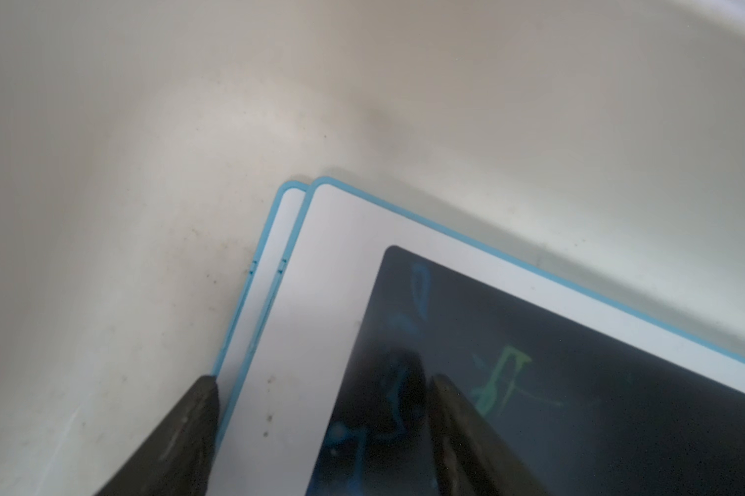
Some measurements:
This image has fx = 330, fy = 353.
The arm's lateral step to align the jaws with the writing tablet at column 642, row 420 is 4 inches to the right.
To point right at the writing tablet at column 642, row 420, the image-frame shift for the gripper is down.
